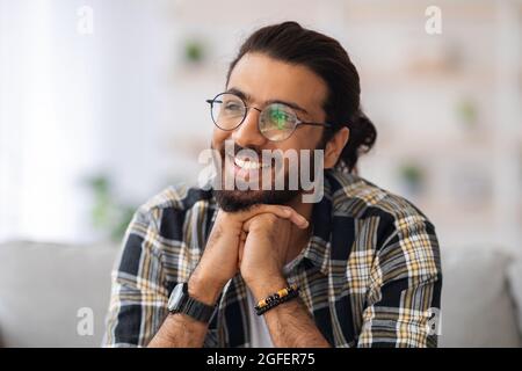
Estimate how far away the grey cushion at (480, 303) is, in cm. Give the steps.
Edge pixels: (480, 248), (480, 347)
Physical span ≈ 15.9 cm
Span in pixels = 347 − 248 = 99 px
Focal length ≈ 1530 px
Distance from the camera = focal length × physical span / span in pixels = 1530 × 15.9 / 99 = 245.7 cm
